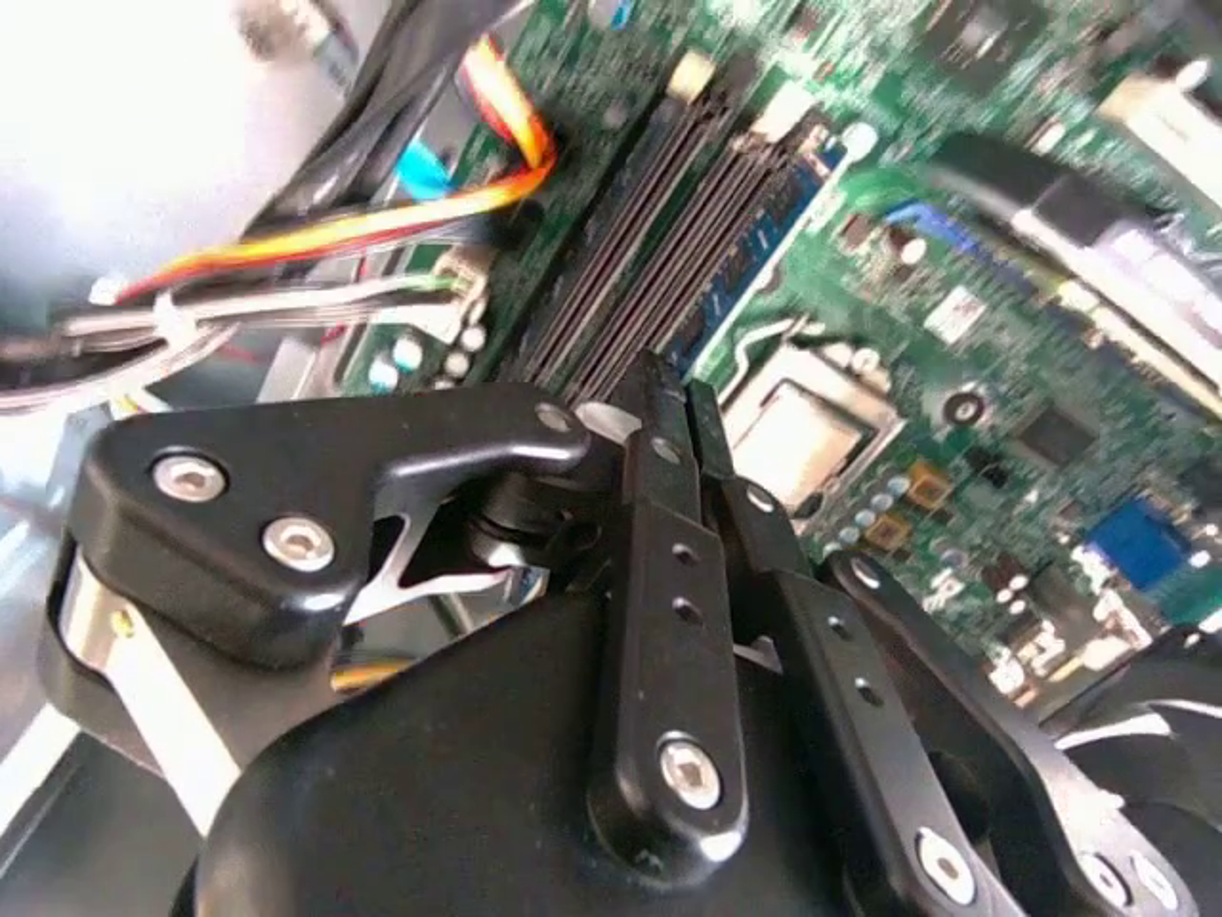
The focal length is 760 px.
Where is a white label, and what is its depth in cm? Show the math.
Position in the image: (961, 310)
Opposite edges: (938, 335), (972, 297)
Apparent size = sqrt((972 - 938)**2 + (335 - 297)**2) = 51 px
Physical size ~ 1.3 cm
Distance = focal length * physical size / apparent size = 760 * 1.3 / 51 = 19.4 cm
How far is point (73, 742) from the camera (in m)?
0.203
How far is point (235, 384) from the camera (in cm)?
22.9
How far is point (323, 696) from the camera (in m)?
0.073
